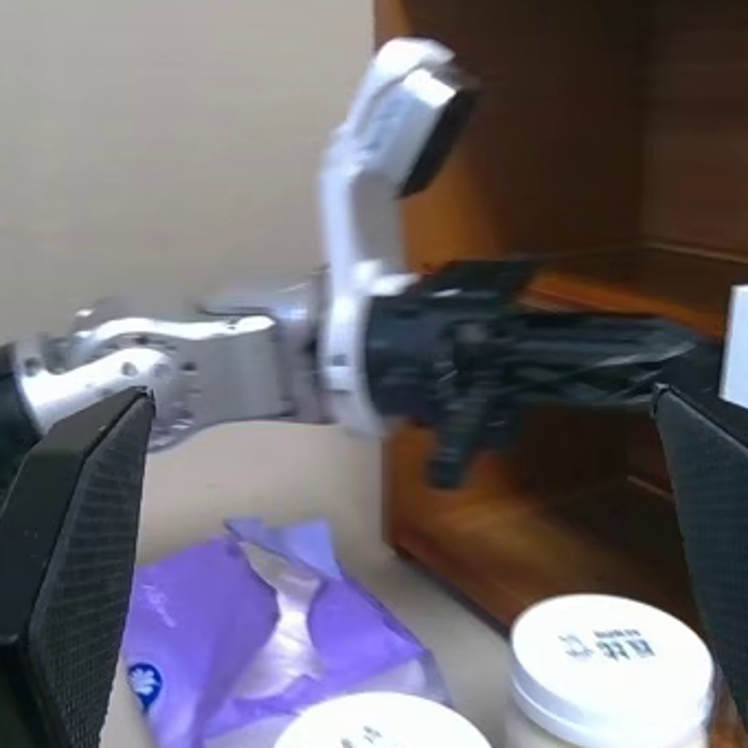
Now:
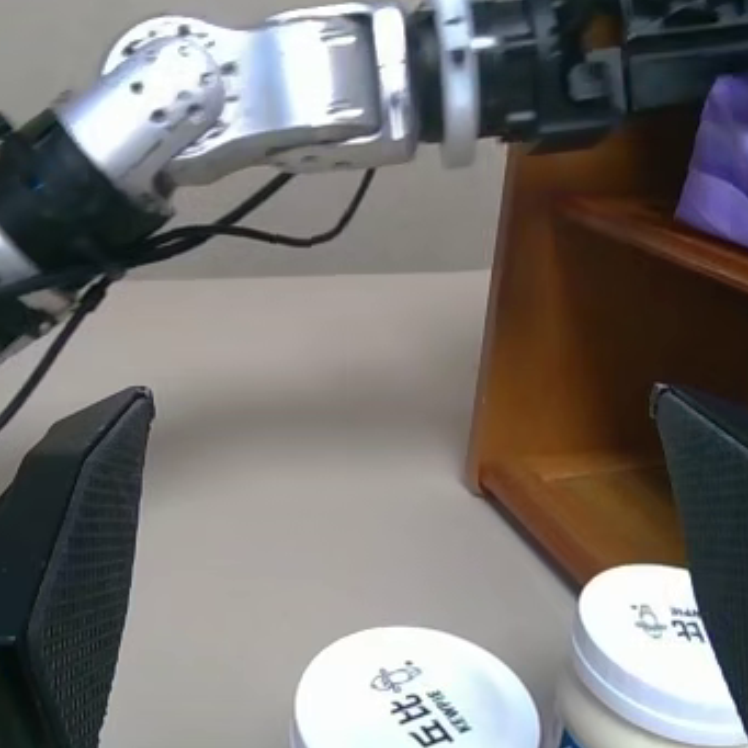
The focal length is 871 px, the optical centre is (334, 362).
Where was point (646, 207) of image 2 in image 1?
hidden
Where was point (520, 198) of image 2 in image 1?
hidden
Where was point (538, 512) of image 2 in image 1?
[456, 564]
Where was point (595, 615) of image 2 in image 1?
[526, 651]
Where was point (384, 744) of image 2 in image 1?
out of view
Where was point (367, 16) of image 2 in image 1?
moved
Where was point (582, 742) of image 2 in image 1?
out of view
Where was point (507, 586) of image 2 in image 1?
[438, 641]
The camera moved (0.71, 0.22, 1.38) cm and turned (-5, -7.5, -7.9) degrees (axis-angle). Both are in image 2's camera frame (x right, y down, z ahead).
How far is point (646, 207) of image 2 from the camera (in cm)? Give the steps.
Same point in image 1: hidden, so can't triangulate
Depth: about 36.7 cm
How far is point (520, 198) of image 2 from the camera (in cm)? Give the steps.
Same point in image 1: hidden, so can't triangulate
Depth: about 37.9 cm
